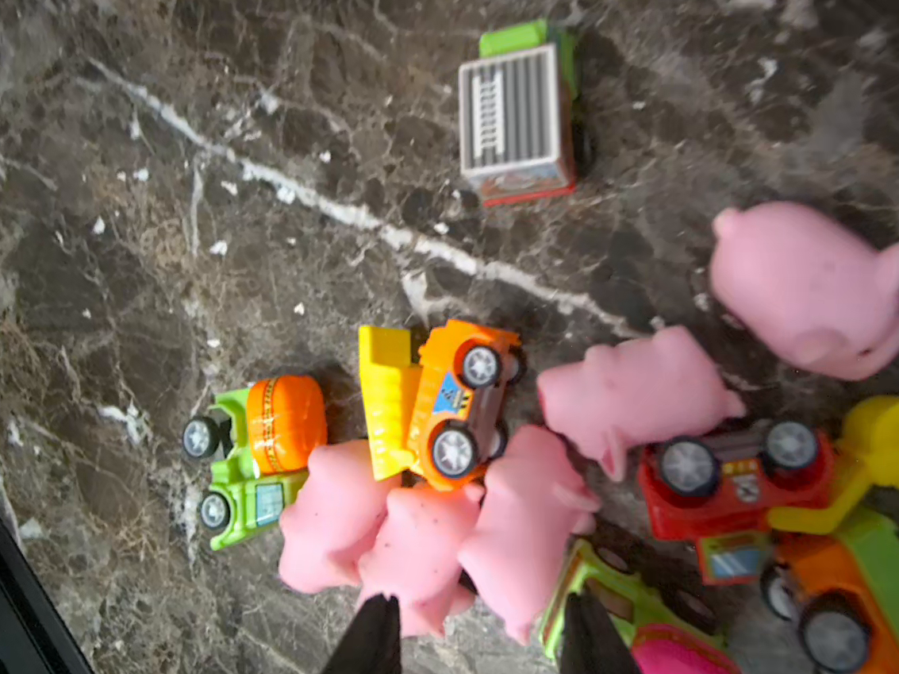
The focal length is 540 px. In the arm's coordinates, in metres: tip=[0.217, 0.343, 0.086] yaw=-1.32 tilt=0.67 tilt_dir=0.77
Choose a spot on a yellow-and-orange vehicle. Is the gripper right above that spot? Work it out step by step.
Yellow-and-orange vehicle: pixel (435, 401)
Where the gripper would land: (535, 545)
Error right in the picture ≈ -0.029 m
Error up in the picture ≈ 0.032 m
Picture right, in the arm's axes = (cos(yaw), sin(yaw)) = (cos(-1.32), sin(-1.32)) = (0.248, -0.969)
Picture up, in the arm's axes = (-sin(yaw), cos(yaw)) = (0.969, 0.248)
Move = error right × picture right + error up × picture up = -0.029 × (0.248, -0.969) + 0.032 × (0.969, 0.248) = (0.024, 0.036) m
Target = tip + move = (0.217, 0.343) + (0.024, 0.036) = (0.241, 0.379) m
Distance to move = √(0.024² + 0.036²) = 0.043 m
Lined up (within 0.02 m)? 0.043 ≥ 0.02, so no
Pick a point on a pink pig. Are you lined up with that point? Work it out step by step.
Pink pig: pixel (800, 279)
Where the gripper would land: (535, 545)
Error right in the picture ≈ 0.062 m
Error up in the picture ≈ 0.061 m
Picture right, in the arm's axes = (cos(yaw), sin(yaw)) = (cos(-1.32), sin(-1.32)) = (0.248, -0.969)
Picture up, in the arm's axes = (-sin(yaw), cos(yaw)) = (0.969, 0.248)
Move = error right × picture right + error up × picture up = 0.062 × (0.248, -0.969) + 0.061 × (0.969, 0.248) = (0.074, -0.045) m
Target = tip + move = (0.217, 0.343) + (0.074, -0.045) = (0.291, 0.298) m
Distance to move = √(0.074² + (-0.045)²) = 0.087 m
Lined up (within 0.02 m)? 0.087 ≥ 0.02, so no
